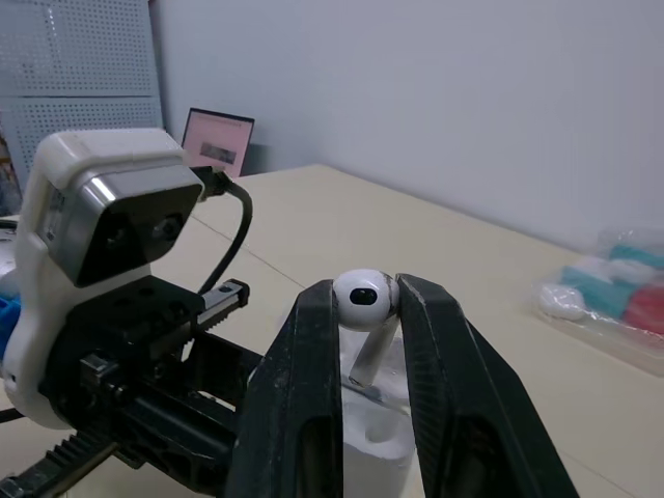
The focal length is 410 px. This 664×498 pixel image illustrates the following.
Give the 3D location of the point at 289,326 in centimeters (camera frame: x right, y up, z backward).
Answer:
(-0.8, -1.4, -7.4)

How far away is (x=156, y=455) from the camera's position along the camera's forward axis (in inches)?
4.89

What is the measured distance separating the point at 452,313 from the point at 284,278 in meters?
0.40

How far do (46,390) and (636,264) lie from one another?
582 millimetres

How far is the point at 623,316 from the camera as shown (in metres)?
0.41

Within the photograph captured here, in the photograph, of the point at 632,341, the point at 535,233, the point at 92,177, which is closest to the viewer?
the point at 92,177

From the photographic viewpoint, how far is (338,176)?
32.03 inches

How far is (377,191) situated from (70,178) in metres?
0.67

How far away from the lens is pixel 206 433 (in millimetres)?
119

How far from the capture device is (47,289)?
0.13 metres

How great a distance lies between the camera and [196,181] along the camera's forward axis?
143 millimetres

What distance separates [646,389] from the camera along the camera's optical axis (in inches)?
13.24

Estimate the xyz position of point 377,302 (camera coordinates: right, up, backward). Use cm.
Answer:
(1.0, -1.2, -9.5)

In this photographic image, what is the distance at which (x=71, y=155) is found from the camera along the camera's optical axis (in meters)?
0.11

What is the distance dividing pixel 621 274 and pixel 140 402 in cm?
51.5

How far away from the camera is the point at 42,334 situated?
137mm

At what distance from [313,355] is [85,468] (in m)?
0.10

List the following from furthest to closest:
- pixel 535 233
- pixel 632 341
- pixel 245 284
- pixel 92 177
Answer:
pixel 535 233 > pixel 632 341 > pixel 245 284 > pixel 92 177

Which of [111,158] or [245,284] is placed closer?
[111,158]

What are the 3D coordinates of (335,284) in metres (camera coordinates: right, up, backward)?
(0.000, -0.008, -0.099)

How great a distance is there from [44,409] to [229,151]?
1.03 metres

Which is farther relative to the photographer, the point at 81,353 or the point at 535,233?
the point at 535,233

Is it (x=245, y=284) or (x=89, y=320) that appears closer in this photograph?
(x=89, y=320)
